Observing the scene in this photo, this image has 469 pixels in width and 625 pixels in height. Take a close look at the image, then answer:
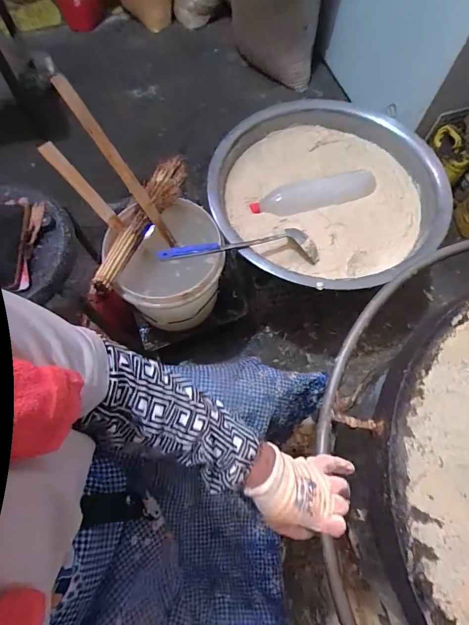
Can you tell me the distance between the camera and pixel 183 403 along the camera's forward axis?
1.278 feet

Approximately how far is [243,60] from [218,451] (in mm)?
2257

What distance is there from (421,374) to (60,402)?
45.7cm

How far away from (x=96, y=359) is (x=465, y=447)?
18.29 inches

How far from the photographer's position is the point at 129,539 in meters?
0.46

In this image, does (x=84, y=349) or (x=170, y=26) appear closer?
(x=84, y=349)

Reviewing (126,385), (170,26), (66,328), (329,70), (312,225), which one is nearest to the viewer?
(66,328)

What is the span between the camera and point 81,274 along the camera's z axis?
1197mm

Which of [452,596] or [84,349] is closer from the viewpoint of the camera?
[84,349]

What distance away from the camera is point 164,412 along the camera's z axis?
0.38 m

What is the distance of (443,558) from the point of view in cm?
42.0

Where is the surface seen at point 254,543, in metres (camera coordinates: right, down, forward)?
(0.031, 0.369, 0.574)

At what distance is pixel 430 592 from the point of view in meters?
0.41

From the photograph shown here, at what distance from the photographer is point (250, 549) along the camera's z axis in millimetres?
567

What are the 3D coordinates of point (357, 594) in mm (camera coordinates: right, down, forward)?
(288, 660, 841)

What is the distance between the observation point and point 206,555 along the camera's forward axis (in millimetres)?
501

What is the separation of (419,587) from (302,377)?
0.957 ft

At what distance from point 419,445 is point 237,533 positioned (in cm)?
31.4

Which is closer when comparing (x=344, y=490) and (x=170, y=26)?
(x=344, y=490)

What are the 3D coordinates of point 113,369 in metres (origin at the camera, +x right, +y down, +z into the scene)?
(-0.116, 0.055, 0.346)

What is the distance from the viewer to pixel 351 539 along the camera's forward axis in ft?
2.15

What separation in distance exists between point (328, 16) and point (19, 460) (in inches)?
66.36

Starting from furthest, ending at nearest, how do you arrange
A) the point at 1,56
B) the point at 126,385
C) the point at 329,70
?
the point at 329,70, the point at 1,56, the point at 126,385
